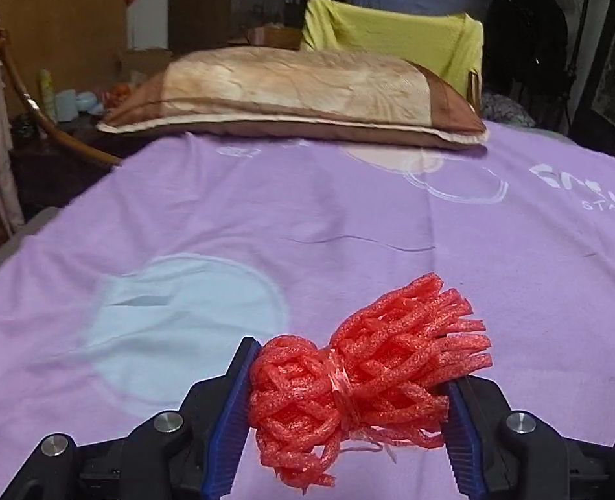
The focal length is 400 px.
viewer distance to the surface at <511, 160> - 0.541 meters
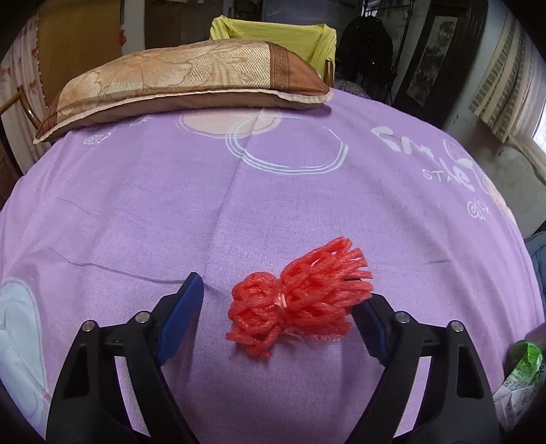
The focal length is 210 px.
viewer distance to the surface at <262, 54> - 0.244 meters
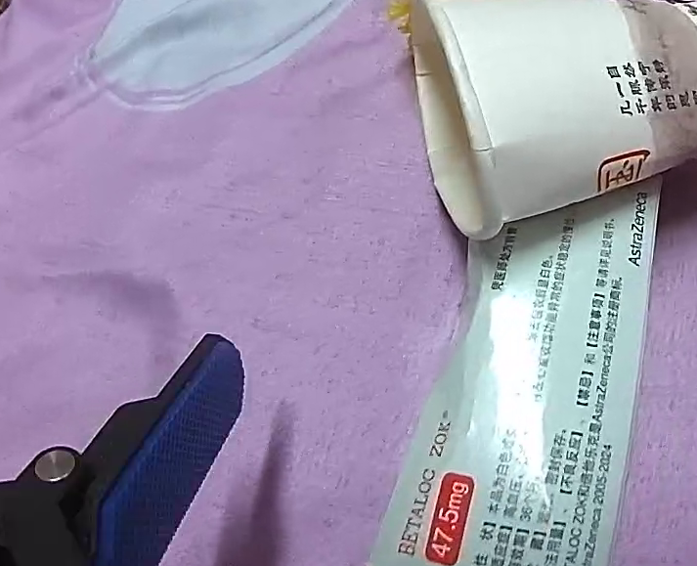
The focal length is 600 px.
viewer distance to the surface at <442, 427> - 0.124 meters
